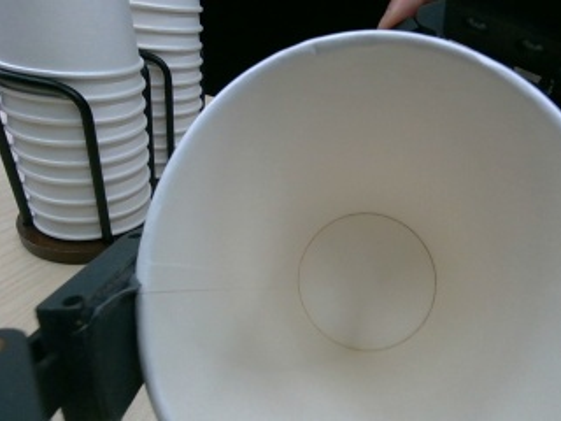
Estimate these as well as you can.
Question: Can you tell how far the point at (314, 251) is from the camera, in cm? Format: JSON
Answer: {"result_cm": 11.7}

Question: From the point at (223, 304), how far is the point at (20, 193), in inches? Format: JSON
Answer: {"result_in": 10.4}

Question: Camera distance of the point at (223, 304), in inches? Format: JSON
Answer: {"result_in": 3.4}

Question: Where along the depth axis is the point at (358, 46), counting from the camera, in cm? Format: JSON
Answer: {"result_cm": 6.8}

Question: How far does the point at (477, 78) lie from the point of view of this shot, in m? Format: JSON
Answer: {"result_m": 0.063}

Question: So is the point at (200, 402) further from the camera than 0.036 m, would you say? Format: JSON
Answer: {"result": true}

